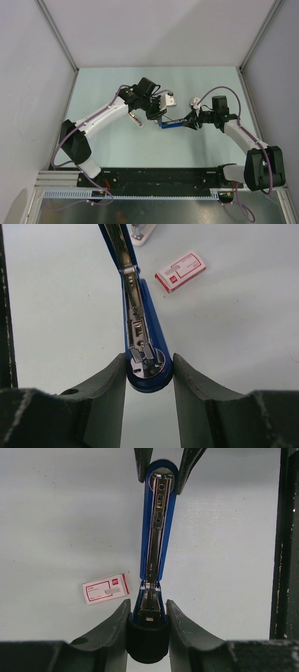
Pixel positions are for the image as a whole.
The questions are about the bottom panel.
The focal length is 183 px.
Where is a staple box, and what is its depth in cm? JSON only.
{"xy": [105, 588], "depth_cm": 30.7}
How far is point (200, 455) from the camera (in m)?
0.151
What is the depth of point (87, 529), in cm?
32.1
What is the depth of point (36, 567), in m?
0.331
